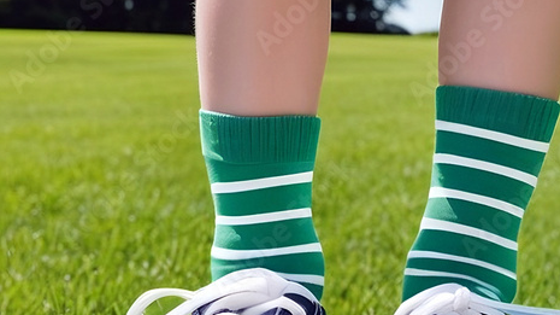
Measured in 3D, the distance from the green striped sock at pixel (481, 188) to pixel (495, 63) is 5.3 centimetres.
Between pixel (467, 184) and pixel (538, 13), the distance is 7.7 centimetres.
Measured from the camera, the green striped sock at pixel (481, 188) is 54.4 centimetres away.
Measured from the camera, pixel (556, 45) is 54.2 centimetres away.
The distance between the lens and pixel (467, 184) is 54.4 centimetres.
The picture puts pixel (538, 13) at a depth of 53.5 centimetres.
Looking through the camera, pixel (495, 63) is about 53.4 centimetres away.
